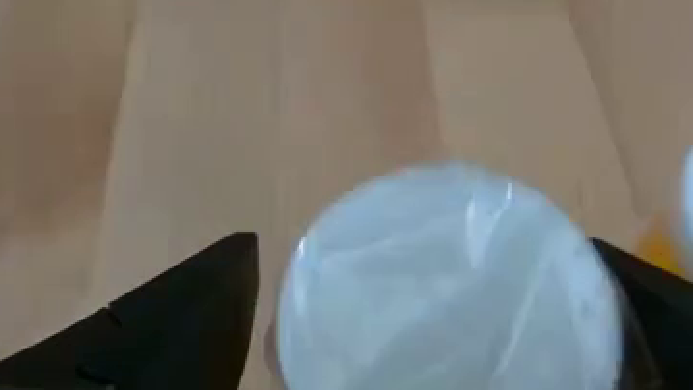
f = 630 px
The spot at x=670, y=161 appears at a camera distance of 6 inches.
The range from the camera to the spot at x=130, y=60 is 8 inches.
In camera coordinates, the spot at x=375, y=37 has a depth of 8 inches.
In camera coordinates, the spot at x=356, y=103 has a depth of 7 inches.
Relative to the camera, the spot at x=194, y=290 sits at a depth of 3 inches.
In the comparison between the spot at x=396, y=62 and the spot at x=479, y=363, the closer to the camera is the spot at x=479, y=363.
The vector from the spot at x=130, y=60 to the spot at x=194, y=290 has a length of 5 inches.
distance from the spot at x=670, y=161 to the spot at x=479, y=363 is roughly 5 inches
